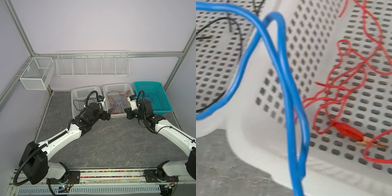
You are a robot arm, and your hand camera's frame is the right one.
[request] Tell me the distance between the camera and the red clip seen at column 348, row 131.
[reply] 281 mm
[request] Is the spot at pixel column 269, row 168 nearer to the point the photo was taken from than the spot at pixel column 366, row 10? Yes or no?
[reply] Yes
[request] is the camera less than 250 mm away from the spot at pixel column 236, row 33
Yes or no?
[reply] No
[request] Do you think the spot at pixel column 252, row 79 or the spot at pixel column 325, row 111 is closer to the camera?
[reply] The spot at pixel column 252, row 79
